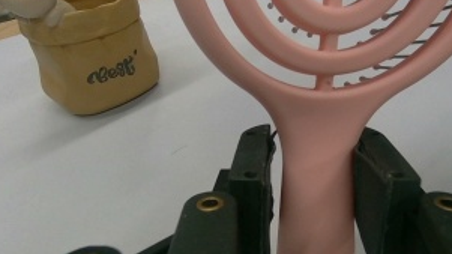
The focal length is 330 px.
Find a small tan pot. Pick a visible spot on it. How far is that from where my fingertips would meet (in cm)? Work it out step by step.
Where the fingertips would meet: at (302, 155), depth ≈ 11.4 cm
Small tan pot: at (95, 53), depth ≈ 21.7 cm
Ahead = object depth - fingertip depth = 21.7 - 11.4 = 10.3 cm
Right of the fingertips ≈ -13.0 cm
Down from the fingertips ≈ -6.2 cm
Distance = √(ahead² + right² + down²) = √(10.3² + (-13.0)² + (-6.2)²) = 17.7 cm
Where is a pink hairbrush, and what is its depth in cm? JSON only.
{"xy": [320, 114], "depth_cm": 7.9}
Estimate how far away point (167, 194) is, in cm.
19.9
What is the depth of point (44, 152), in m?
0.22
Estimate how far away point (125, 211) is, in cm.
19.1
